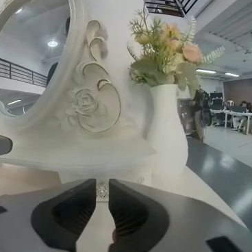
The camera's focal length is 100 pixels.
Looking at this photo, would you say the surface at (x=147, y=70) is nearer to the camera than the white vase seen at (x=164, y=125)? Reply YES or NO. YES.
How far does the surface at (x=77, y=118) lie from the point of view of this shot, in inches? 9.5 in.
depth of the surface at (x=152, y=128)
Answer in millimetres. 227 mm.
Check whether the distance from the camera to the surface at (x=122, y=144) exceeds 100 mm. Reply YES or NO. YES.
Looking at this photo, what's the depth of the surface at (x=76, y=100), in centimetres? 22.6 cm.
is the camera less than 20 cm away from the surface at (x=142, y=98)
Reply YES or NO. NO.
